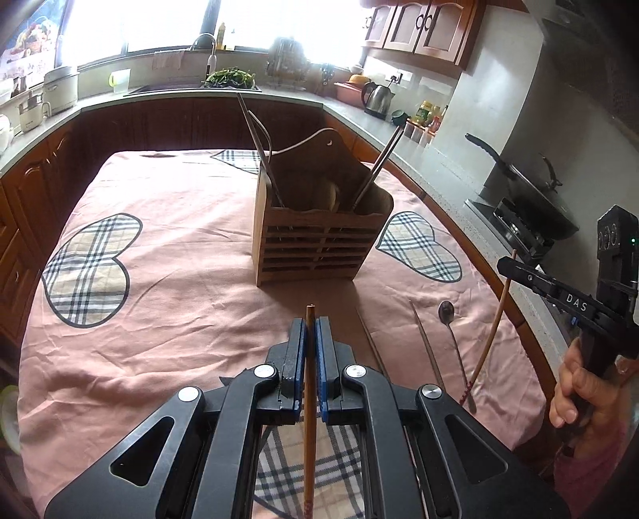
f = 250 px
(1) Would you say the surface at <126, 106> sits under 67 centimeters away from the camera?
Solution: No.
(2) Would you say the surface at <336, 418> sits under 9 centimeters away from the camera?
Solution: Yes.
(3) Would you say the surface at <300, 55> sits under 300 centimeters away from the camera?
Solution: Yes.
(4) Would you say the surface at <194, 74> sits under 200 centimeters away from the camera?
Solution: Yes.
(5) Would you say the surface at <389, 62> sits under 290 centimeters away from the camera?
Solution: Yes.
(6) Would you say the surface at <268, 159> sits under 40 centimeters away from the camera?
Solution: Yes.
